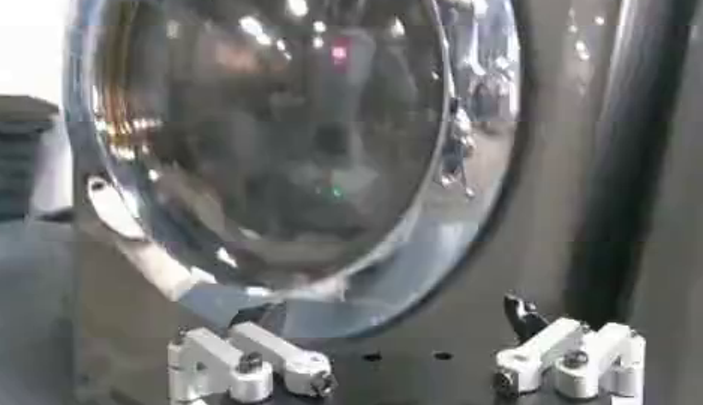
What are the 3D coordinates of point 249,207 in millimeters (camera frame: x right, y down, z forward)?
(-128, 6, 634)

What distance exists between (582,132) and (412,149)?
17.3 cm

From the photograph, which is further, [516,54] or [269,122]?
[269,122]

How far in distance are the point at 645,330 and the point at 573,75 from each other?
0.845 ft

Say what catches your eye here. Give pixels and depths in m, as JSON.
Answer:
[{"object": "door", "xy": [288, 101], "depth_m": 0.582}]

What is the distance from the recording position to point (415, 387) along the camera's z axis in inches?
5.46

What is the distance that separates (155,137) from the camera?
0.658 meters

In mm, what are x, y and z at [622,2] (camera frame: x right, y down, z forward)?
(260, -192, 456)

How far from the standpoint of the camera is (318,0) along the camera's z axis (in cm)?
54.2

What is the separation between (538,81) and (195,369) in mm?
423

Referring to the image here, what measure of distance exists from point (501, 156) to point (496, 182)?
0.026 meters

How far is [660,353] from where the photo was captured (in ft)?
1.502

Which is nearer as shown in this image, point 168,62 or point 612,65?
point 612,65

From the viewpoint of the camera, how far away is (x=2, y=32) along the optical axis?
1.864 meters

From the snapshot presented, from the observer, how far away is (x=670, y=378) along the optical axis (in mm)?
454

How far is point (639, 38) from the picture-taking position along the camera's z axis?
1.490 ft

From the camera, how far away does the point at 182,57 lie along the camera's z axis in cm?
62.4
